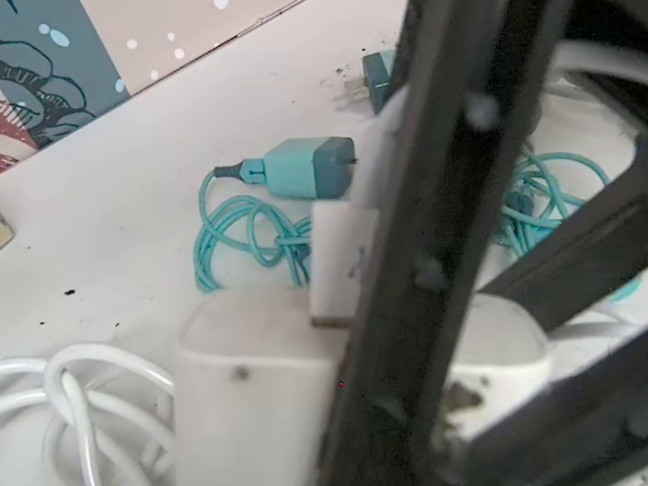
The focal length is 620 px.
How far apart are the surface at x=81, y=237 and the surface at x=18, y=253 in real space, point to point? Answer in a sentence.
From the surface at x=81, y=237 to the surface at x=18, y=253 it is 0.042 m.

What's the extra depth of the surface at x=81, y=237 beyond the surface at x=134, y=431? Answer in a sentence.
The distance from the camera to the surface at x=81, y=237 exceeds that to the surface at x=134, y=431 by 0.106 m.

What's the range from the camera to the surface at x=73, y=438? Tell me briefly.
The depth of the surface at x=73, y=438 is 0.313 m.

Tell which is farther away: the surface at x=580, y=295 or the surface at x=285, y=395. Answer in a sentence.
Of the surface at x=580, y=295 and the surface at x=285, y=395, the one farther from the camera is the surface at x=580, y=295.

Can you tell if the surface at x=231, y=23 is closer to the camera than the surface at x=18, y=253?
No

